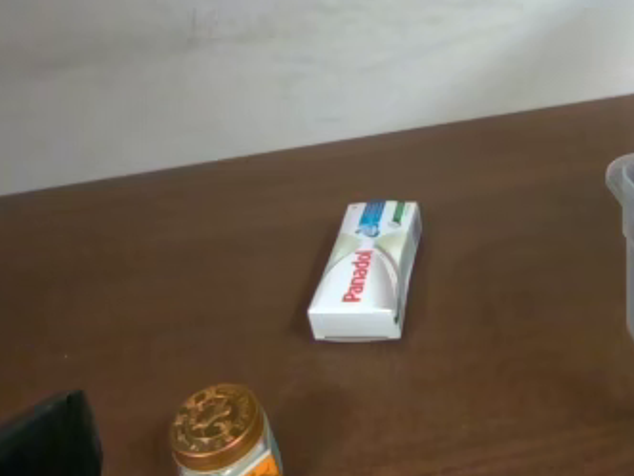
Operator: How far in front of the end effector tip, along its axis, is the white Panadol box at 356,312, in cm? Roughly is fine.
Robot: 22
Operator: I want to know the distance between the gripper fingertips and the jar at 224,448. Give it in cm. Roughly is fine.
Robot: 18
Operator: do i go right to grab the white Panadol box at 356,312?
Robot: no
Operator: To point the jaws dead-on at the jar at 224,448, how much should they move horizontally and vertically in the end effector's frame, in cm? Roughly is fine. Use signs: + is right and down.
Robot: [-7, 13]
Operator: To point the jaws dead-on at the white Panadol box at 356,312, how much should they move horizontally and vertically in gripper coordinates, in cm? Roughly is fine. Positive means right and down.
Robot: [-3, 14]
